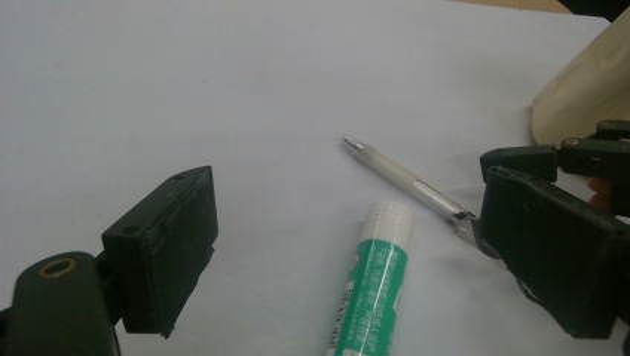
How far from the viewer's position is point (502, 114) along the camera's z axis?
11.23 inches

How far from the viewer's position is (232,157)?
0.186 metres

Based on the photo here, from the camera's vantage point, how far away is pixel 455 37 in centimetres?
34.7

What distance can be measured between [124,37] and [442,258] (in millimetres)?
250

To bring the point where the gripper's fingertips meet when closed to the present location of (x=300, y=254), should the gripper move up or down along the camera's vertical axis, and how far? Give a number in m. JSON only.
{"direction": "down", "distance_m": 0.033}

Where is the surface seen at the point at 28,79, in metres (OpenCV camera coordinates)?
(-0.161, -0.056, 0.181)

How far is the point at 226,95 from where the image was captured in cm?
21.2

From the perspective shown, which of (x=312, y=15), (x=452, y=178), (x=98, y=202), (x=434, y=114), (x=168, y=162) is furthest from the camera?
(x=312, y=15)

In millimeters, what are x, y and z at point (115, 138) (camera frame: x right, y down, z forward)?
(-108, -21, 174)

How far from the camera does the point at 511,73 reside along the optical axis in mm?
336

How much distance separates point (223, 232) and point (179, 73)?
0.118 m

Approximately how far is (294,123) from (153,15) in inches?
5.51

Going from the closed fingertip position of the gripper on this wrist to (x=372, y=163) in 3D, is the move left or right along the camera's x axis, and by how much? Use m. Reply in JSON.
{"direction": "right", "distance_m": 0.027}

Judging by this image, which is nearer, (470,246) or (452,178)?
(470,246)

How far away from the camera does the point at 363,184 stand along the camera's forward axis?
199 millimetres

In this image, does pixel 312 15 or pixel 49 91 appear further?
pixel 312 15

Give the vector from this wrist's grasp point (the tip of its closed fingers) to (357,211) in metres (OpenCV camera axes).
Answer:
(0.015, 0.013, 0.074)

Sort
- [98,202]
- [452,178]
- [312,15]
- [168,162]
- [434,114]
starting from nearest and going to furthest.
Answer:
[98,202] → [168,162] → [452,178] → [434,114] → [312,15]

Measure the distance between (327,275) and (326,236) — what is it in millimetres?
21

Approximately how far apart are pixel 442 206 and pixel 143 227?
0.574ft

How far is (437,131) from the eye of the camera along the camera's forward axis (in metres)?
0.247

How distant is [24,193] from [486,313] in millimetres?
236

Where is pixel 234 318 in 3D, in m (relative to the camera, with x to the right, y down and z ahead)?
(-0.035, 0.062, 0.139)

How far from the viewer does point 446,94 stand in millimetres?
280

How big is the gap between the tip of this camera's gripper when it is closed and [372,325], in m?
0.057

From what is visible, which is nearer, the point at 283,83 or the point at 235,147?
the point at 235,147

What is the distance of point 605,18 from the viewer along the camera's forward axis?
1.891 feet
